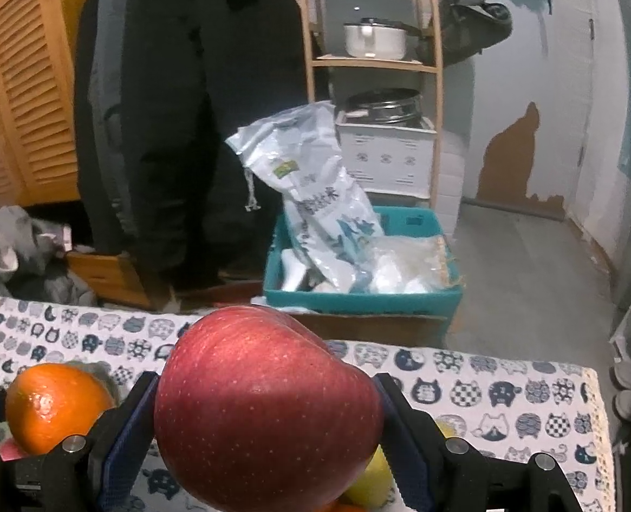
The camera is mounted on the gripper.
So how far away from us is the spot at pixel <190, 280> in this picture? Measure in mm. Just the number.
950
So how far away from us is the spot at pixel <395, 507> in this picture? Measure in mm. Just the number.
274
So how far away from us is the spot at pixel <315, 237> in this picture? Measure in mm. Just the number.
623
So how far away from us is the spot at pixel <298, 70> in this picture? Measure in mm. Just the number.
665
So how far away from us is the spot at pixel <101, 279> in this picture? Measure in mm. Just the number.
935
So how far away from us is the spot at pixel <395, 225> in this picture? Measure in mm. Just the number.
755
